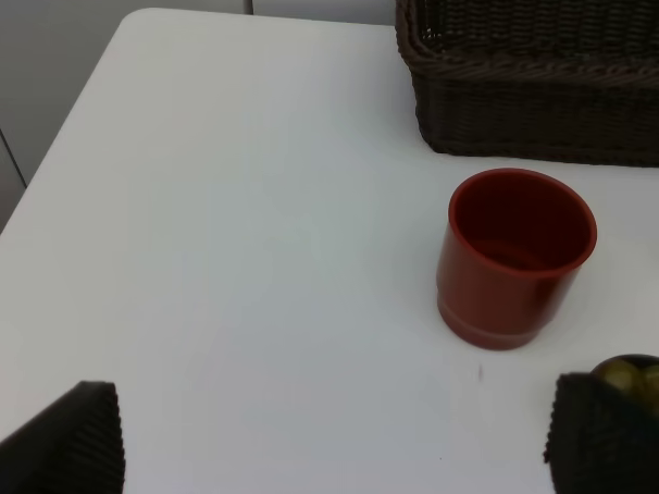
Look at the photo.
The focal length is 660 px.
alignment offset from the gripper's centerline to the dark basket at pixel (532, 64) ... 14 cm right, 1 cm up
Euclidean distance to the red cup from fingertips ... 33 cm
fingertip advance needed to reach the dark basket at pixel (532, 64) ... 34 cm
